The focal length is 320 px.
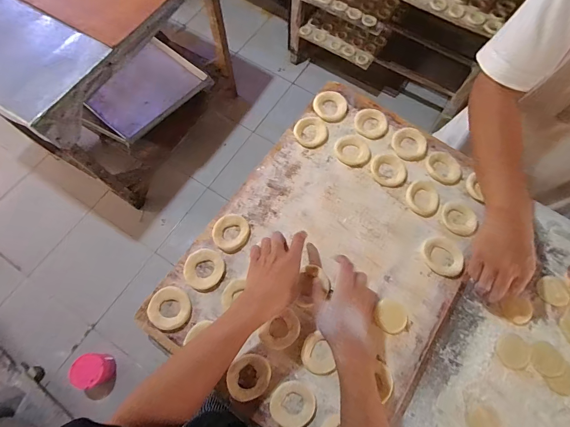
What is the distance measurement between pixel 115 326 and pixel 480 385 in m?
1.454

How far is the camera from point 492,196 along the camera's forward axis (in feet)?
1.732

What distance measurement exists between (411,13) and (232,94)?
98.1cm

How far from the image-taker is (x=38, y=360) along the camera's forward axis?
55.11 inches

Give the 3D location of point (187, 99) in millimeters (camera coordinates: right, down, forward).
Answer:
(-470, -553, 1562)

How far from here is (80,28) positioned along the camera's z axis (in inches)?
43.66

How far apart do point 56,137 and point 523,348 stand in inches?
50.68

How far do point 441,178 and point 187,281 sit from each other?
1.674 feet

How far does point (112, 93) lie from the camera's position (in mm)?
1553

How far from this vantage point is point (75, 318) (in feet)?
4.830

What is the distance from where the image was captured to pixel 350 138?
2.158 feet

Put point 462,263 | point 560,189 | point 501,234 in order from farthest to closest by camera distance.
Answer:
point 560,189
point 462,263
point 501,234

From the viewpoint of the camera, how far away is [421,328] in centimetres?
54.3

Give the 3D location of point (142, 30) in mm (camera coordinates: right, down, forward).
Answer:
(-474, -611, 1076)

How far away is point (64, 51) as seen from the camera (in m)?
0.999

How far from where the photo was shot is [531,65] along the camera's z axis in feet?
1.668

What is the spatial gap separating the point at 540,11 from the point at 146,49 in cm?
164.0

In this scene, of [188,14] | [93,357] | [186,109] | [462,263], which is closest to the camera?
[462,263]

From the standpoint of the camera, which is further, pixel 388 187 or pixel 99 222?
pixel 99 222

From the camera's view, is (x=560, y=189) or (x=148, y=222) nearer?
(x=560, y=189)

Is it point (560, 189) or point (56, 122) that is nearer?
point (560, 189)

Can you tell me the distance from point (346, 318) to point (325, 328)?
1.36 inches

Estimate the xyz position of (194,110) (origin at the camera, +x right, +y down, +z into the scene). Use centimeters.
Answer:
(-44.9, -51.3, 160.8)
